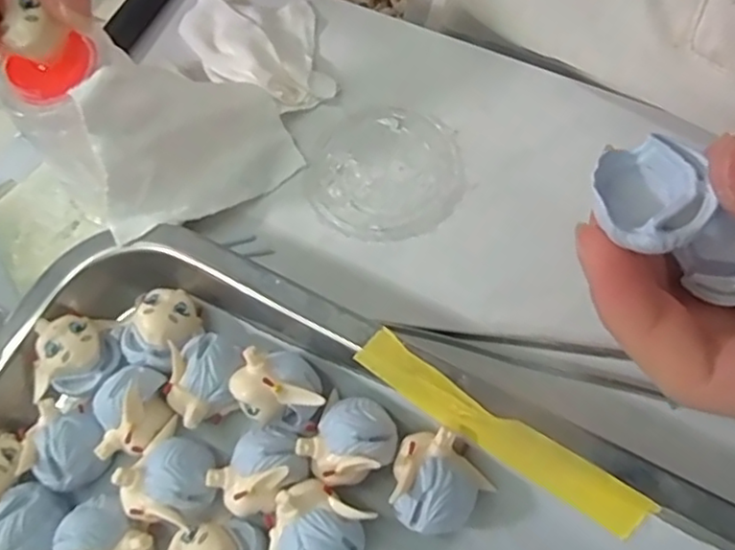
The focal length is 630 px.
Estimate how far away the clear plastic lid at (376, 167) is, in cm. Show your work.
Endpoints: (306, 177), (464, 176)
True size ≈ 6.2 cm
Apparent size = sqrt((464 - 306)^2 + (177 - 176)^2) = 158 px
Distance from the camera = focal length * true size / apparent size = 630 * 6.2 / 158 = 24.7 cm
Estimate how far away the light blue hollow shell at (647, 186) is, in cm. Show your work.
Endpoints: (593, 195), (716, 196)
True size ≈ 2.5 cm
Apparent size = sqrt((716 - 593)^2 + (196 - 195)^2) = 123 px
Distance from the camera = focal length * true size / apparent size = 630 * 2.5 / 123 = 12.8 cm
